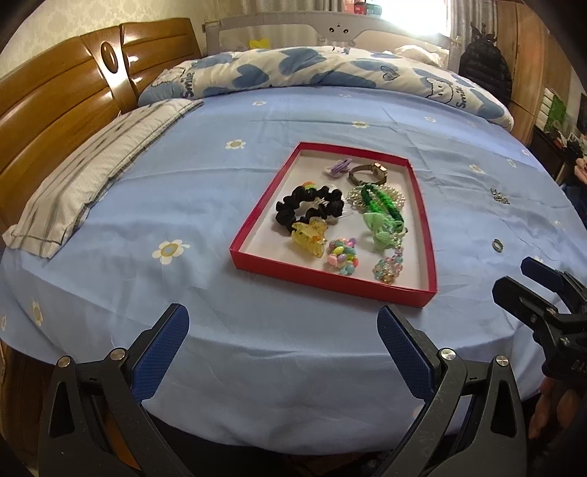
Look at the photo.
Say which is nearer to the lens: the watch near (371, 173) or the heart-print quilt near (294, 70).
The watch.
Tell me the distance from the viewpoint to the red tray near (330, 279).
8.0 in.
What's the range from the camera to the striped pillow near (92, 184)?
14.2 in.
Using depth, how far is the striped pillow near (92, 184) from the purple clip near (339, 167)?
20.4 in.
Check if the purple clip near (339, 167) is closer to camera than the surface at (172, 172).
Yes.
Tell me: the surface at (173, 262) or the surface at (361, 310), which is nearer the camera?
The surface at (361, 310).
